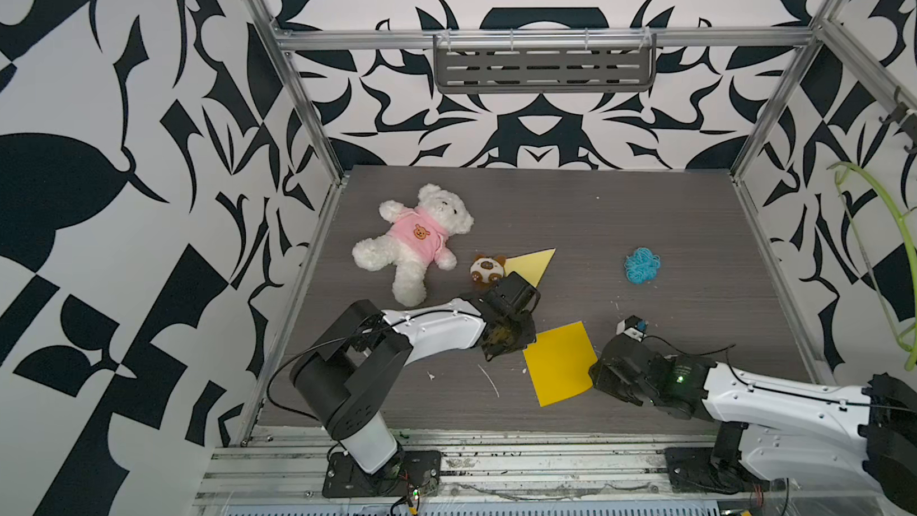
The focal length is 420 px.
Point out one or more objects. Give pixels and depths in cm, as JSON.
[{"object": "turquoise yarn ball", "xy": [641, 266], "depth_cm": 99.9}, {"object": "white perforated cable duct", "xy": [514, 515], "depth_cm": 71.7}]
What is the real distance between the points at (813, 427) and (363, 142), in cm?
113.9
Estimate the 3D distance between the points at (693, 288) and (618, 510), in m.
0.49
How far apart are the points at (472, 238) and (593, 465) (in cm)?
56.8
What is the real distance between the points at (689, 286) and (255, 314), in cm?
96.9
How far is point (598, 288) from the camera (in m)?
1.00
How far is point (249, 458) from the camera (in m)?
0.78
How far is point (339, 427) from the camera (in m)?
0.44
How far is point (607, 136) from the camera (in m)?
1.18
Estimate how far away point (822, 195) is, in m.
0.95
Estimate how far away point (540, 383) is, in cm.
85.3
